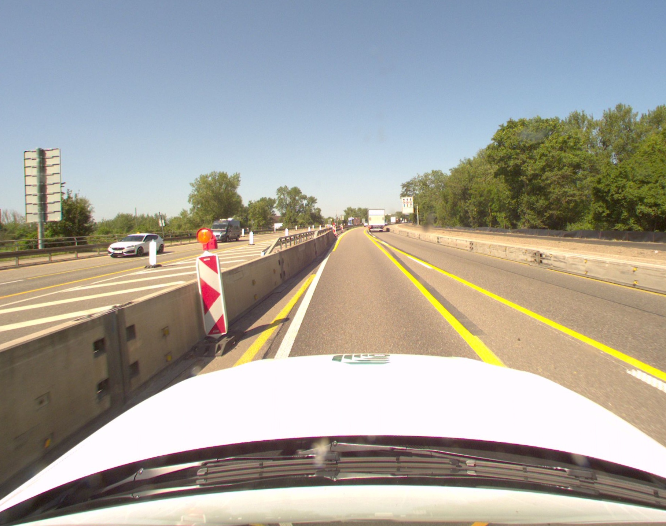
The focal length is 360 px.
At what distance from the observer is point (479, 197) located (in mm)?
39132

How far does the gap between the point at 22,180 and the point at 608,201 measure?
130 ft

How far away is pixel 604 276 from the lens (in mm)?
8159

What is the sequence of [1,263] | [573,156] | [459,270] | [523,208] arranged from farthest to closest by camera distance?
[523,208], [573,156], [1,263], [459,270]

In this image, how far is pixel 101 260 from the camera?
2226 cm

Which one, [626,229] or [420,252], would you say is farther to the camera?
[626,229]

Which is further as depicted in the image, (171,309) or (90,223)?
(90,223)

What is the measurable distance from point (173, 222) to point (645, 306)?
2595 inches

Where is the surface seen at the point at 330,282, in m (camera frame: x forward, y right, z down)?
(9.26, -0.01, 0.48)

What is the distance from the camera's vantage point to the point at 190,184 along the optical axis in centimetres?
6240

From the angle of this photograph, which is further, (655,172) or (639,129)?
(639,129)

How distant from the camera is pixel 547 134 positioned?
29982 mm

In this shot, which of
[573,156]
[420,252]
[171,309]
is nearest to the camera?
[171,309]

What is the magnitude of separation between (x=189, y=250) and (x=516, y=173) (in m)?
30.4

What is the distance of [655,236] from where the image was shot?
16.7m

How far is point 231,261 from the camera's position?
1992 centimetres

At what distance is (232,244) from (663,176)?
34256 millimetres

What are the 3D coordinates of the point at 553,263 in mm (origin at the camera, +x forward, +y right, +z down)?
(10134, 6538, 4)

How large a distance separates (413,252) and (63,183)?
25166 millimetres

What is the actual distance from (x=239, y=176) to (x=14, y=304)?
59055 mm

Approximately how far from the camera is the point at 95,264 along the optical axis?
20495mm

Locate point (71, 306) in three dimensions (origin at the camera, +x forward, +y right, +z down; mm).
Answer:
(9555, -6479, 1018)

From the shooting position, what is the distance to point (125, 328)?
3531 millimetres
